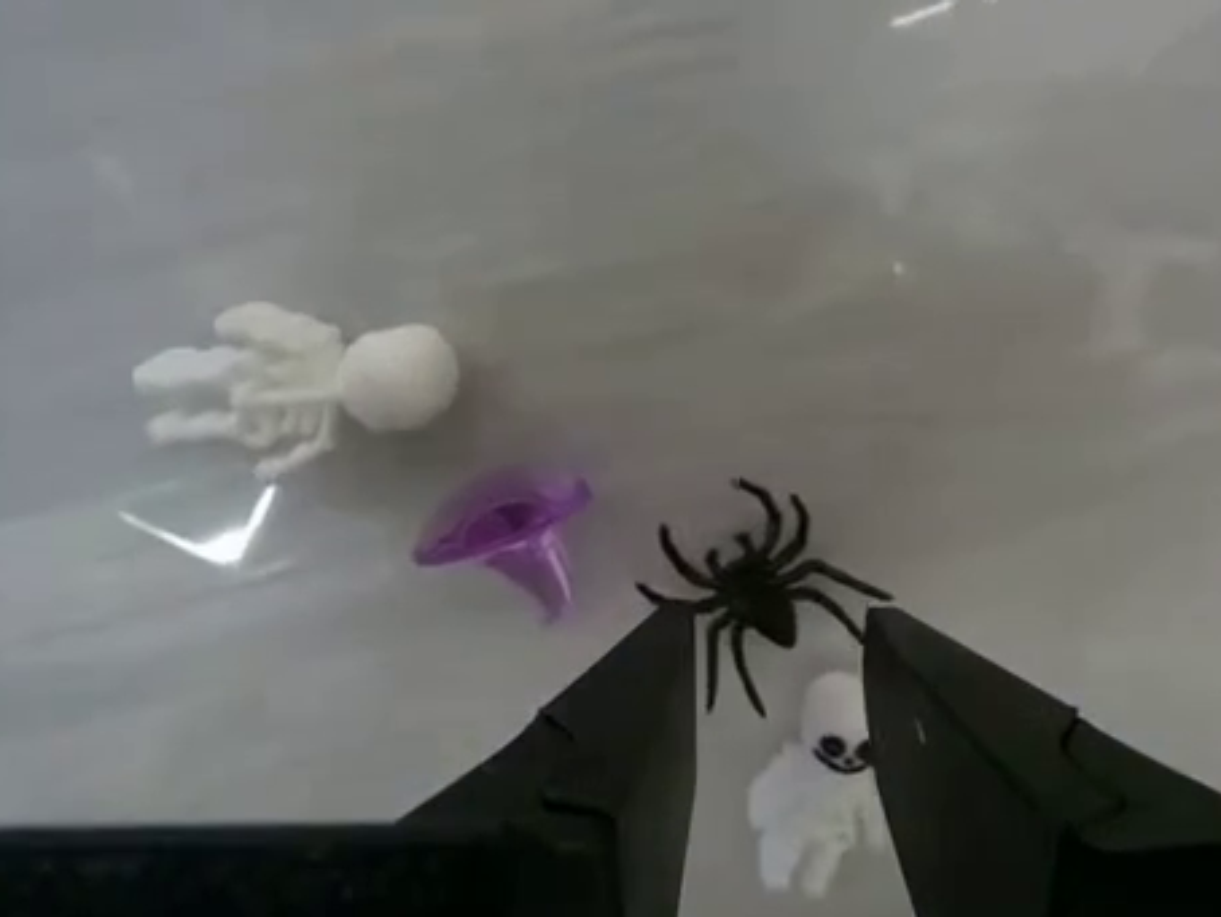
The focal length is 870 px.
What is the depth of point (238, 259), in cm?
10.6
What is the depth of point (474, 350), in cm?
11.1
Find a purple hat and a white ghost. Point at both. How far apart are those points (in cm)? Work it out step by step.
Purple hat: at (509, 525), depth ~ 11.7 cm
White ghost: at (813, 791), depth ~ 12.6 cm
Difference in the image plane ~ 5.7 cm
Depth difference = 12.6 - 11.7 = 0.9 cm
Total distance = sqrt(difference in the image plane**2 + depth difference**2) = sqrt(5.7**2 + 0.9**2) = 5.8 cm
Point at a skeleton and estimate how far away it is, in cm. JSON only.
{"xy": [294, 383], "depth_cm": 10.5}
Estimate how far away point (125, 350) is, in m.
0.109
